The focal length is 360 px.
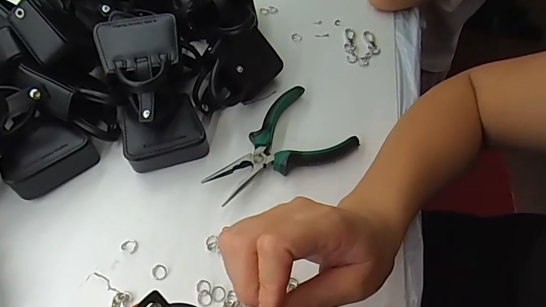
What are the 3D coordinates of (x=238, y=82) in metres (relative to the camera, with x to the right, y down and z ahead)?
(-0.036, -0.075, 0.384)

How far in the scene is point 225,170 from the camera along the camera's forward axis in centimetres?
35.3

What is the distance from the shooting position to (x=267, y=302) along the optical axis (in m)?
0.182

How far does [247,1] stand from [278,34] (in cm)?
10.5

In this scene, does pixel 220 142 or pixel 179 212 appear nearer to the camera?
pixel 179 212

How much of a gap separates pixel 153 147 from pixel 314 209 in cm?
19.1

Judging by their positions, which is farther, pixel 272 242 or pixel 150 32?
pixel 150 32

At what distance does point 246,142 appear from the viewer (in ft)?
1.270

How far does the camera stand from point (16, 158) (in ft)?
1.112

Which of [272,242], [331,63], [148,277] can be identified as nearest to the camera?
[272,242]

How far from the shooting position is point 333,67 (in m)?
0.451

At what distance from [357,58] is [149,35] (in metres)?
0.248

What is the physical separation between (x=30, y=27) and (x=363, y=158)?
34.3cm

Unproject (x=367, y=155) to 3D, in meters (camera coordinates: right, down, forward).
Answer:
(0.100, 0.002, 0.384)

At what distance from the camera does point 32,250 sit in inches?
12.50

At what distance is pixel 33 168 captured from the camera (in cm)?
32.5

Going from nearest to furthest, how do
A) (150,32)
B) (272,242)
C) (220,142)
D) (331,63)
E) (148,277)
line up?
(272,242), (148,277), (150,32), (220,142), (331,63)

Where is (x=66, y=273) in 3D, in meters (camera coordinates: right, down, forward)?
(-0.176, 0.102, 0.311)

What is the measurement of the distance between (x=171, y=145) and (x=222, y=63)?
10.1 cm

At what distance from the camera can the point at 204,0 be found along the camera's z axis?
1.136ft

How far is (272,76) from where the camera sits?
0.406 m

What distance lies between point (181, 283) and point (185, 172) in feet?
0.357

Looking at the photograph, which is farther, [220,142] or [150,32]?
[220,142]
